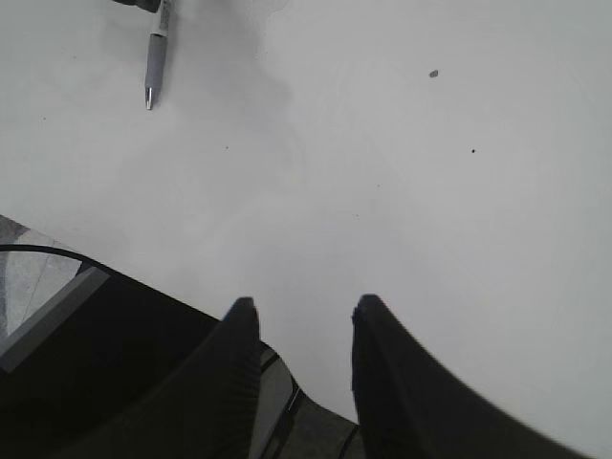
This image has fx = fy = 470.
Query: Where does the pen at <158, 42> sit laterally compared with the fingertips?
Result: Left: 0.103 metres.
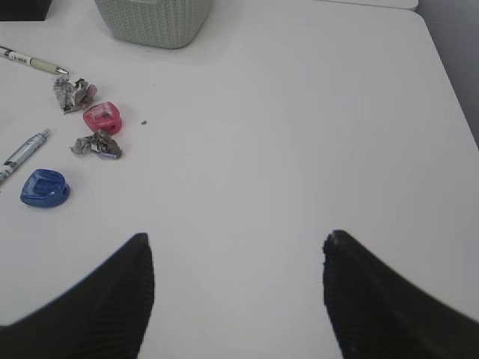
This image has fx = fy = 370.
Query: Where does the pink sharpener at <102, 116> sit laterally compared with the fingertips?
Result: Left: 0.151 metres.
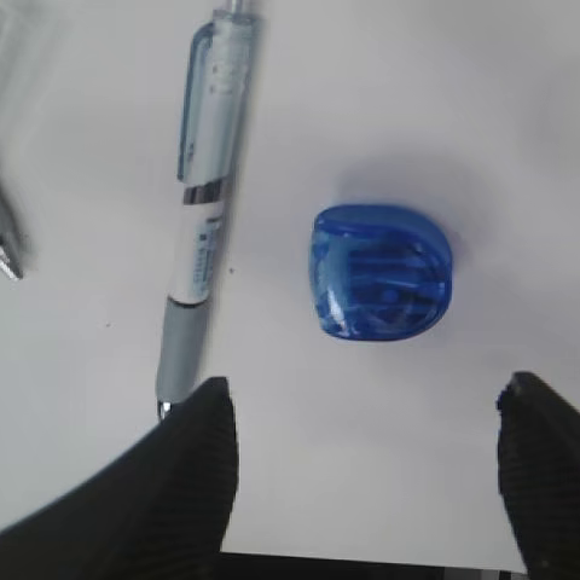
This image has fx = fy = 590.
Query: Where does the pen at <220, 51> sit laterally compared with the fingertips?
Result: Left: 0.035 metres.
